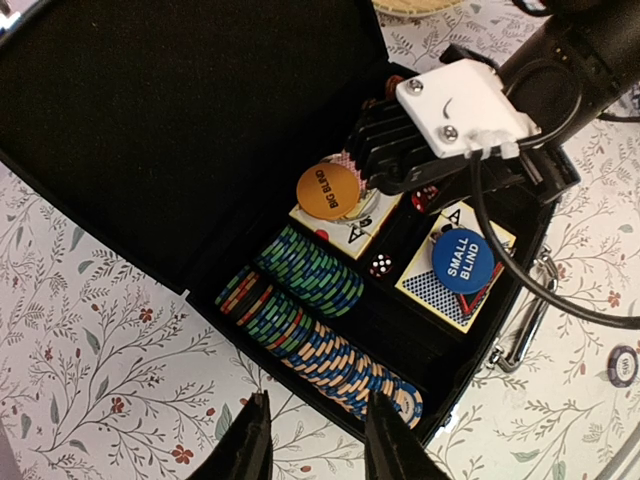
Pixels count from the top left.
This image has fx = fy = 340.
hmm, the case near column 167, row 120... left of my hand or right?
left

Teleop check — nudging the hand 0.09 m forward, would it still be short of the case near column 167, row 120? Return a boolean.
true

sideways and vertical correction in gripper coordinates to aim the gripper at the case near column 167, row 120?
left: 0.095 m, up: 0.069 m

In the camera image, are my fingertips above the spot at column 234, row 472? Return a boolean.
true

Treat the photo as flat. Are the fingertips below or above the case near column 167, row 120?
below

